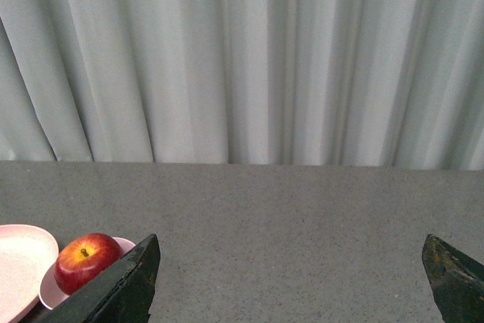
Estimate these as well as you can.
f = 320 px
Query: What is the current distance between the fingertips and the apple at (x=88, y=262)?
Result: 34.9 centimetres
